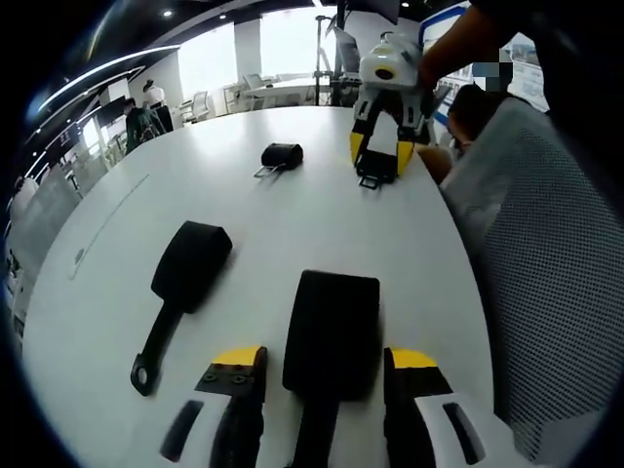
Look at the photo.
### please estimate depth for pixel (235, 110)
Tell me briefly.
3562 millimeters.

### In this picture, how far from the camera is pixel (425, 285)? Tell me briefly.
About 151 millimeters.

### Check if pixel (226, 366) is closer to camera than pixel (242, 170). Answer yes or no.
yes

### Give an estimate of the distance between pixel (235, 110) and pixel (170, 319). Tell me briefly.
About 4976 millimeters, straight-line.

